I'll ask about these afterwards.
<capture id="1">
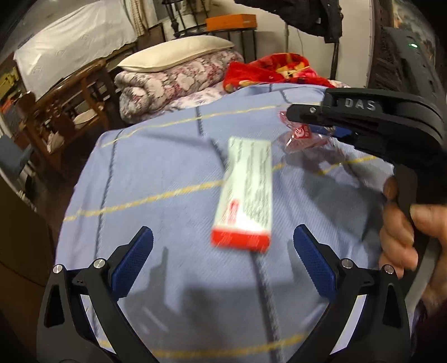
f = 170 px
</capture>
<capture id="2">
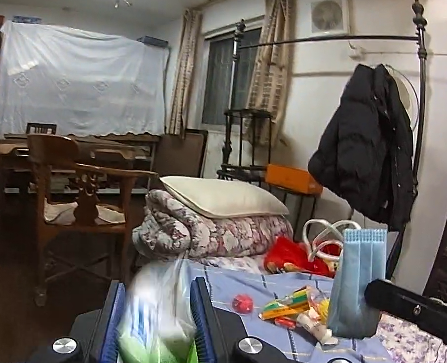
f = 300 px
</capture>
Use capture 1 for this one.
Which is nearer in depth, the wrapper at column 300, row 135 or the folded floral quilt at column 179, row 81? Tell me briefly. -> The wrapper.
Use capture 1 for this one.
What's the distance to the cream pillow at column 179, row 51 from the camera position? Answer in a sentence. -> That's 73.0 centimeters.
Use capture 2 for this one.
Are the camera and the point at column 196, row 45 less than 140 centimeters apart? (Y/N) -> N.
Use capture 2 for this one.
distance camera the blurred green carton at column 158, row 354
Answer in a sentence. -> The blurred green carton at column 158, row 354 sits about 8.5 centimeters away.
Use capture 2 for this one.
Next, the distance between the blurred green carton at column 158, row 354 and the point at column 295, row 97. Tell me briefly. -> Looks like 240.7 centimeters.
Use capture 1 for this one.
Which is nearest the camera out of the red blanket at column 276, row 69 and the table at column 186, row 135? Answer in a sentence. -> It's the table.
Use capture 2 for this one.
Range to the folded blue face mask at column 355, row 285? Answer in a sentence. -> I'd estimate 18.4 centimeters.
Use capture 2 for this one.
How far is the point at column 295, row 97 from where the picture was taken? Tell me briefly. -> Close to 230.1 centimeters.
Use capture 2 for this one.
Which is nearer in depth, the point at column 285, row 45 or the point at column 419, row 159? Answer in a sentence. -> It looks like the point at column 419, row 159 is nearer.
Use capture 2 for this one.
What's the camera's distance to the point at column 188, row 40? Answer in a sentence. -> Its depth is about 319.2 centimeters.
